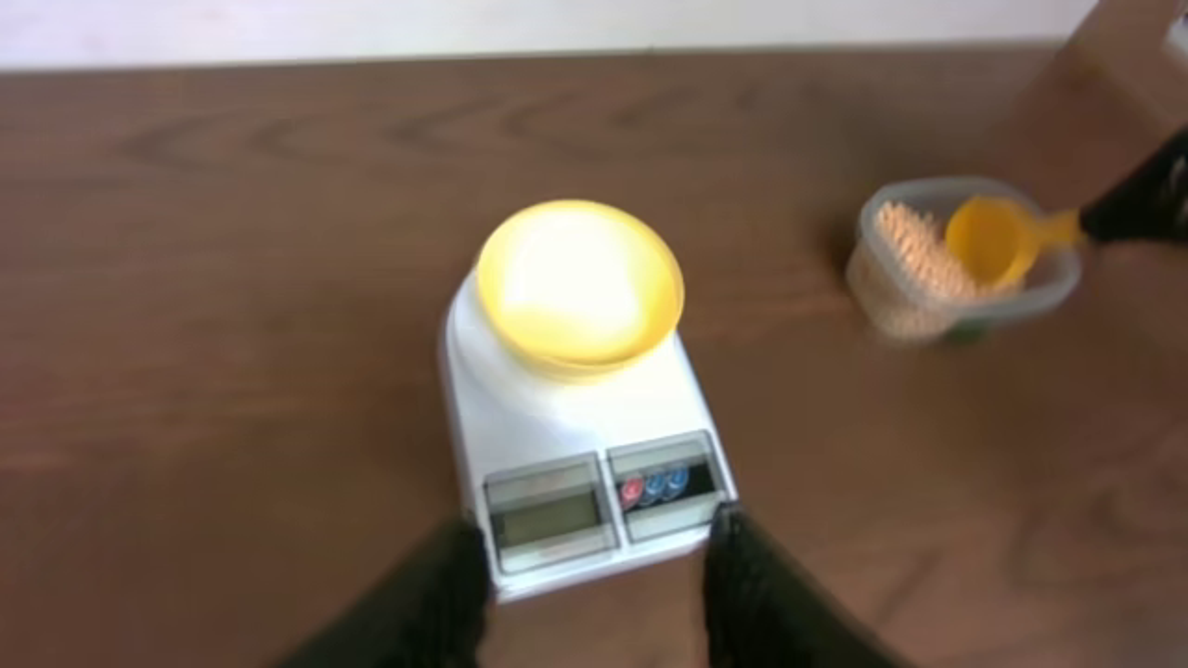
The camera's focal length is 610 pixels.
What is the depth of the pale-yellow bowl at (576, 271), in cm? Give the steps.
True span: about 11.2 cm
Opposite edges: (532, 206), (627, 365)
Apparent span = sqrt((627 - 532)^2 + (365 - 206)^2) = 185 px
Distance from the camera = focal length * true span / apparent span = 610 * 11.2 / 185 = 36.9 cm
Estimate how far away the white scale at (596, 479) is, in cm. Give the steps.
True span: about 15.6 cm
Opposite edges: (455, 448), (694, 381)
Apparent span = sqrt((694 - 455)^2 + (448 - 381)^2) = 248 px
Distance from the camera = focal length * true span / apparent span = 610 * 15.6 / 248 = 38.4 cm
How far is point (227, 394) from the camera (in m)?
0.36
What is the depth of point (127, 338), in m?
0.37
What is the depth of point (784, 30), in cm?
66.8
